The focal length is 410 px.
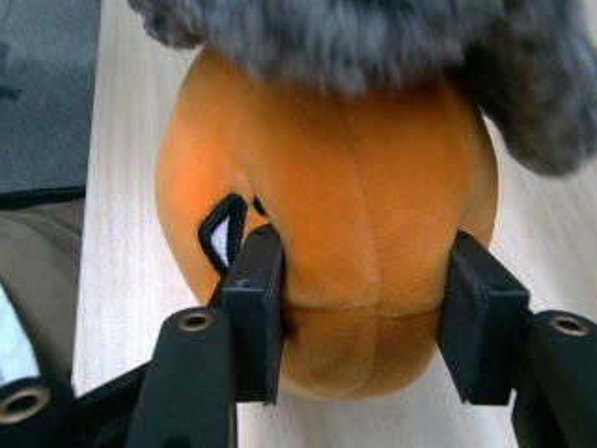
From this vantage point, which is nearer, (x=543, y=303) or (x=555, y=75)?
(x=555, y=75)

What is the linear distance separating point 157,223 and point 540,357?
19.0 centimetres

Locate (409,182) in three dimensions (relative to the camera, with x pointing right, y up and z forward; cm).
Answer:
(2.2, 0.8, 8.0)

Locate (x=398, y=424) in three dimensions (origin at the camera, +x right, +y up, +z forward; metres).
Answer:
(0.043, -0.087, 0.174)

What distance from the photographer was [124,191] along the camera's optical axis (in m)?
0.224

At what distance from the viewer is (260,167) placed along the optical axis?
83 mm

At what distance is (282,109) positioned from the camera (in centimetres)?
8.0

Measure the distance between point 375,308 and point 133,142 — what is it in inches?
8.10

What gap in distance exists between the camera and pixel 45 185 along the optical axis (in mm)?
1023

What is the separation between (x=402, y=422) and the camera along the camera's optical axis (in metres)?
0.174

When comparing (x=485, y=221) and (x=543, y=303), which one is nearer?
(x=485, y=221)

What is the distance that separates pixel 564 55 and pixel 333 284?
0.065 metres

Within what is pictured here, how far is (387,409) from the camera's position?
177mm

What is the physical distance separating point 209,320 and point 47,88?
138.2cm

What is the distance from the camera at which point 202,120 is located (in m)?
0.091

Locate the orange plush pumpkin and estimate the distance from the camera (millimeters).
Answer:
(333, 213), 80 millimeters

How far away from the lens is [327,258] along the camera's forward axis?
0.081 meters

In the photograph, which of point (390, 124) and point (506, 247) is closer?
point (390, 124)
